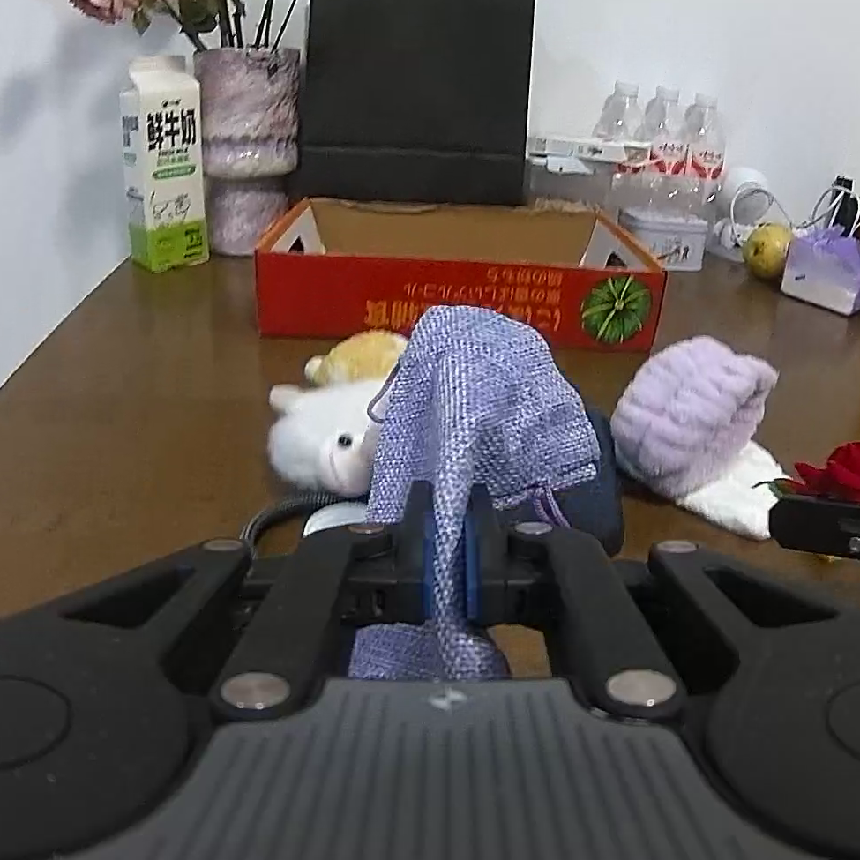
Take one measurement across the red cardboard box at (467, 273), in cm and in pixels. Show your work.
Actual span ≈ 32.1 cm
Edge pixels: (256, 265), (664, 282)
Apparent span = √((664 - 256)² + (282 - 265)²) = 408 px
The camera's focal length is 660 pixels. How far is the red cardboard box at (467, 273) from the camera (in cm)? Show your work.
Depth = focal length · actual span / apparent span = 660 · 32.1 / 408 = 51.9 cm
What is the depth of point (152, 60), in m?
0.614
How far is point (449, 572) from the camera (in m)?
0.119
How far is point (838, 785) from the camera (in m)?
0.039
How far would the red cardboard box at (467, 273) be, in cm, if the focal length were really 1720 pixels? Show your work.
Depth = focal length · actual span / apparent span = 1720 · 32.1 / 408 = 135.3 cm
